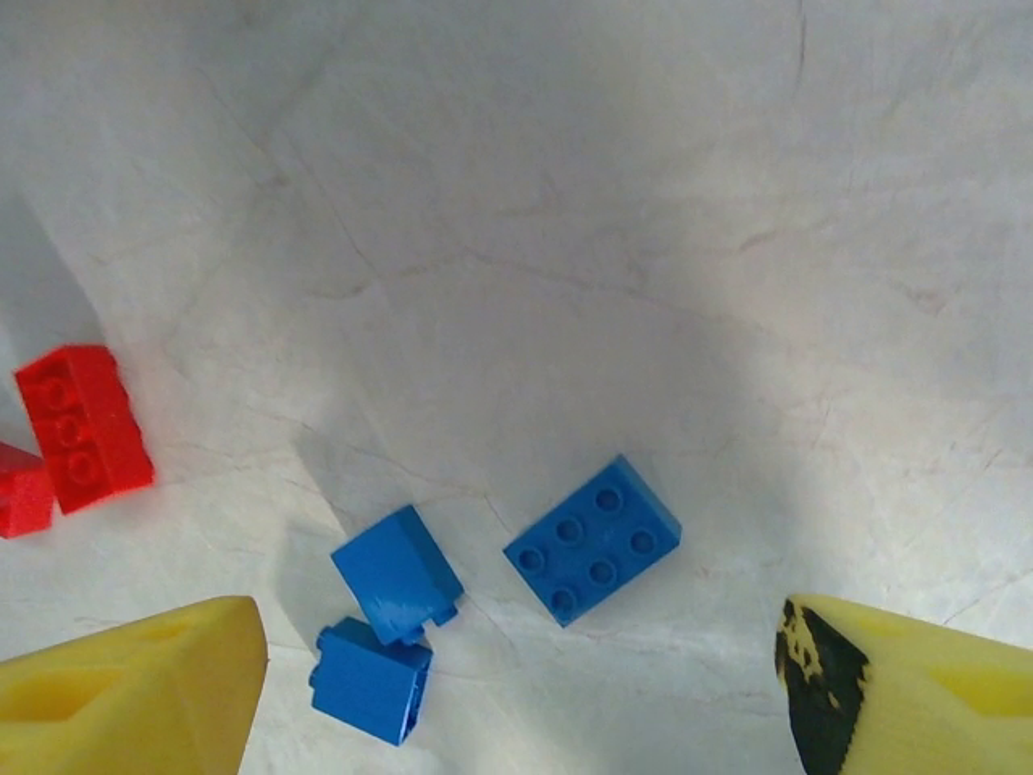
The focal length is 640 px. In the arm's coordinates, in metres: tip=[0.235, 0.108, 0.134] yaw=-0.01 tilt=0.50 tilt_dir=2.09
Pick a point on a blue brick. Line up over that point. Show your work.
Blue brick: at (610, 532)
Where the gripper would land: (609, 495)
Offset right in the picture ≈ 0.001 m
Offset up in the picture ≈ -0.012 m
Picture right, in the arm's axes = (cos(yaw), sin(yaw)) = (cos(-0.01), sin(-0.01)) = (1.000, -0.010)
Picture up, in the arm's axes = (-sin(yaw), cos(yaw)) = (0.010, 1.000)
Move = offset right · picture right + offset up · picture up = 0.001 · (1.000, -0.010) + (-0.012) · (0.010, 1.000) = (0.001, -0.012) m
Goal = tip + move = (0.235, 0.108) + (0.001, -0.012) = (0.236, 0.096) m
Distance to move = √(0.001² + (-0.012)²) = 0.012 m
Lined up before moving (within 0.02 m)? 0.012 < 0.02, so yes
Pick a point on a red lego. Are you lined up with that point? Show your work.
Red lego: at (73, 394)
Where the gripper would land: (609, 495)
Offset right in the picture ≈ -0.216 m
Offset up in the picture ≈ 0.030 m
Picture right, in the arm's axes = (cos(yaw), sin(yaw)) = (cos(-0.01), sin(-0.01)) = (1.000, -0.010)
Picture up, in the arm's axes = (-sin(yaw), cos(yaw)) = (0.010, 1.000)
Move = offset right · picture right + offset up · picture up = -0.216 · (1.000, -0.010) + 0.030 · (0.010, 1.000) = (-0.216, 0.032) m
Goal = tip + move = (0.235, 0.108) + (-0.216, 0.032) = (0.019, 0.140) m
Distance to move = √((-0.216)² + 0.032²) = 0.218 m
Lined up (within 0.02 m)? 0.218 ≥ 0.02, so no
